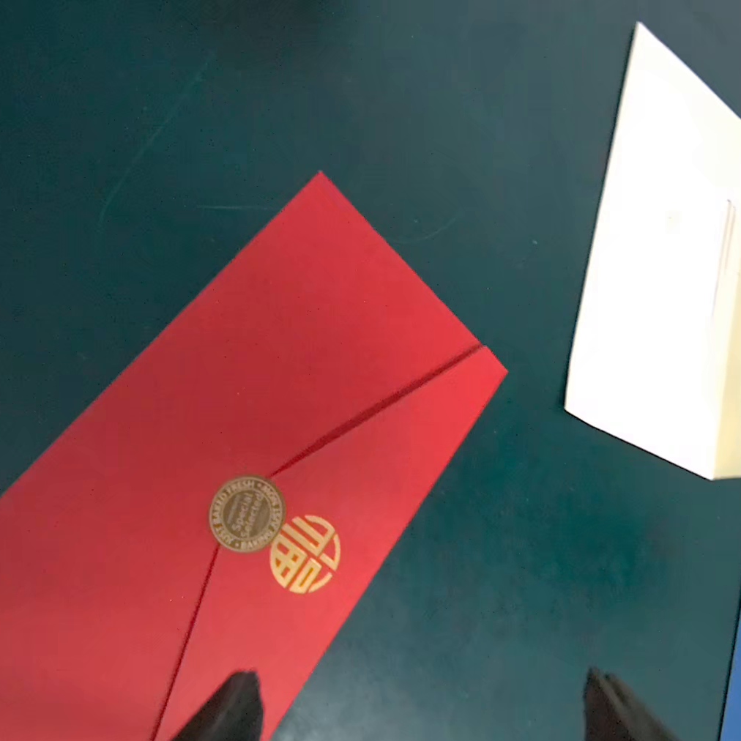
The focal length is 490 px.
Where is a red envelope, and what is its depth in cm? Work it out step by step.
Location: (70, 632)
Edges: (37, 461), (288, 707)
Size in the image = √((288 - 37)² + (707 - 461)²) = 351 px
Actual size ≈ 10.9 cm
Depth = focal length · actual size / size in the image = 490 · 10.9 / 351 = 15.2 cm
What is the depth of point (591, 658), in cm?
22.8
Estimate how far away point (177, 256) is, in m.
0.169
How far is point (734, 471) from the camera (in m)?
0.263
